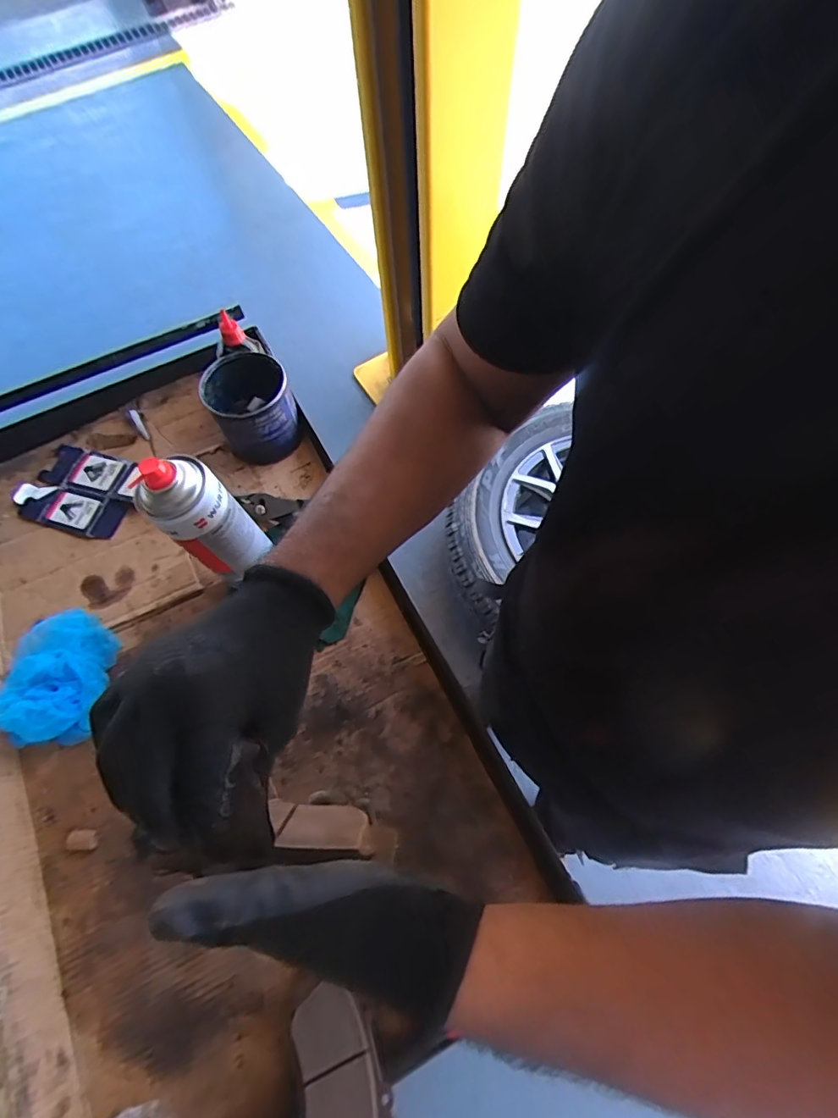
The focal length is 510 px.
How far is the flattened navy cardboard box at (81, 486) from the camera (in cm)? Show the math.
Endpoints: (14, 490), (121, 523)
Real size ≈ 14.4 cm
Size in the image = √((121 − 14)² + (523 − 490)²) = 112 px
Depth = focal length × real size ÷ size in the image = 510 × 14.4 ÷ 112 = 65.6 cm
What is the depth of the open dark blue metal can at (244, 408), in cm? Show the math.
Endpoints: (230, 353), (270, 465)
Real size ≈ 14.9 cm
Size in the image = √((270 − 230)² + (465 − 353)²) = 119 px
Depth = focal length × real size ÷ size in the image = 510 × 14.9 ÷ 119 = 63.9 cm
